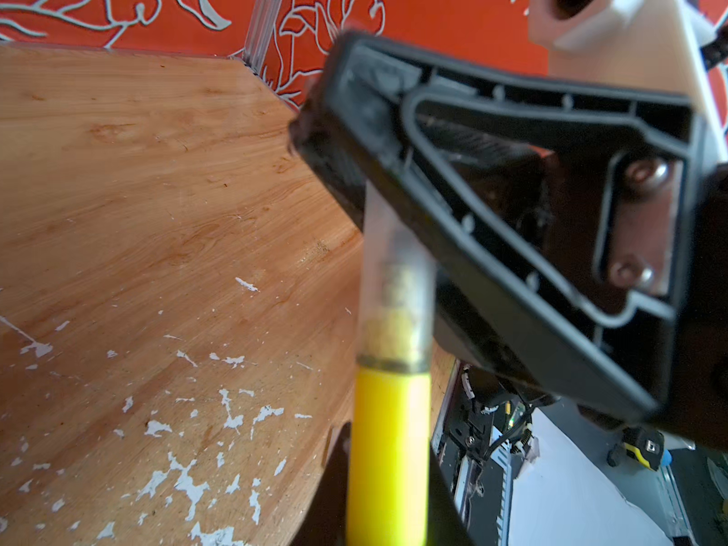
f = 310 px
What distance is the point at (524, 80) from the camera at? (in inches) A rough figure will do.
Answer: Approx. 2 in.
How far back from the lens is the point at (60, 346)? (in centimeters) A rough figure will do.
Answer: Approx. 26 cm.
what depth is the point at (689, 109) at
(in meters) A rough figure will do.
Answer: Approx. 0.06 m.
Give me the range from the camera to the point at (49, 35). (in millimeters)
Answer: Approx. 442 mm.
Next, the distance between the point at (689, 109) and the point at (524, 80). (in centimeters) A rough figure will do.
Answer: Approx. 4 cm.
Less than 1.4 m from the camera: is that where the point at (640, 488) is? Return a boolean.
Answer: True
